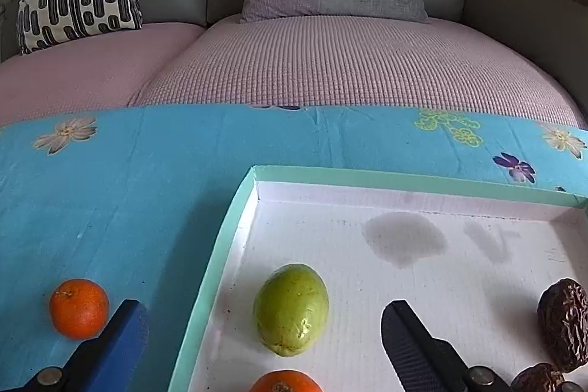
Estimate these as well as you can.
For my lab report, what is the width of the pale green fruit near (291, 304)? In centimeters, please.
Close to 3.7 cm.

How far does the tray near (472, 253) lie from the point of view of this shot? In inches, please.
I'd estimate 8.4 in.

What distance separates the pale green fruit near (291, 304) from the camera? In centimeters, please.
It's 16.1 cm away.

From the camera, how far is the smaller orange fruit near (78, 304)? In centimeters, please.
Roughly 17.9 cm.

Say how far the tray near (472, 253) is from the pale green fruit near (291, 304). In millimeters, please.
My estimate is 143 mm.

